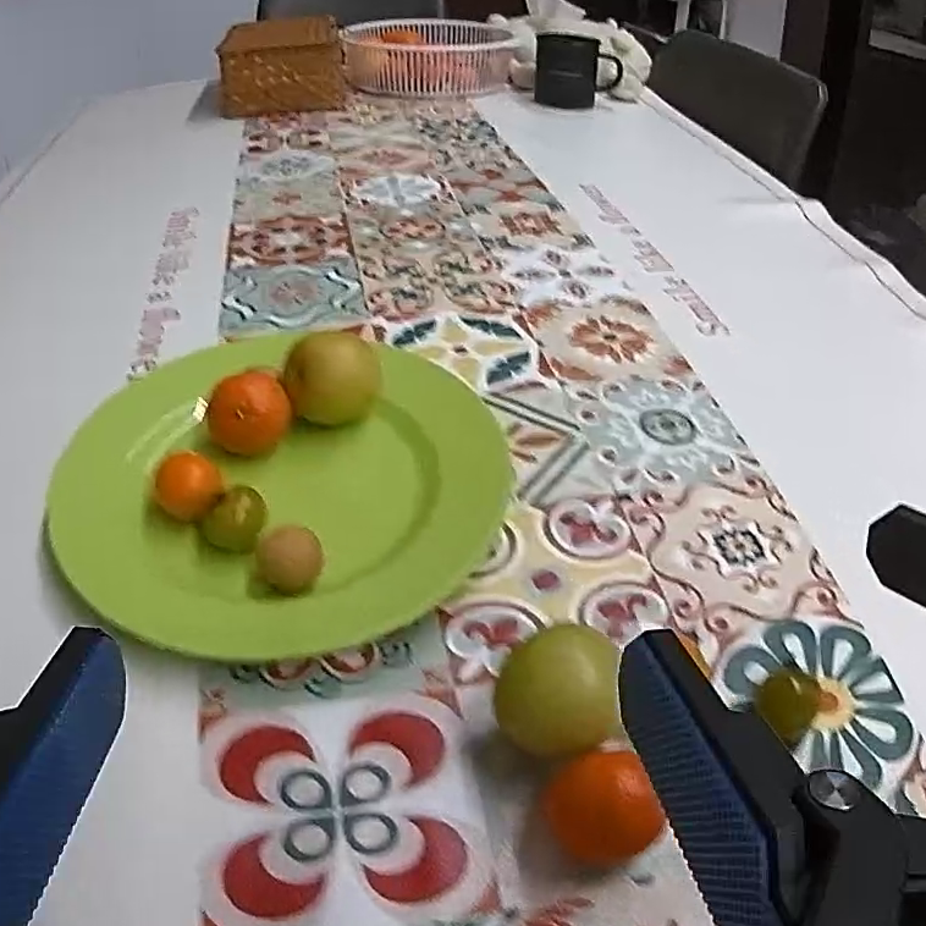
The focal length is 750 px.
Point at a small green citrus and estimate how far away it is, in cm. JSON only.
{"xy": [791, 700], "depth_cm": 23.5}
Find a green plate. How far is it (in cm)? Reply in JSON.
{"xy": [418, 490], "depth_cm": 35.0}
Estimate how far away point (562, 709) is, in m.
0.23
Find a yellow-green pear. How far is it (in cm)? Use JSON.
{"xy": [335, 376], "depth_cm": 36.3}
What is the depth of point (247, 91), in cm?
85.7
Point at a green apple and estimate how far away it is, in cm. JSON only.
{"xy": [558, 692], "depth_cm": 22.7}
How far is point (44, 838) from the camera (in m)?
0.08
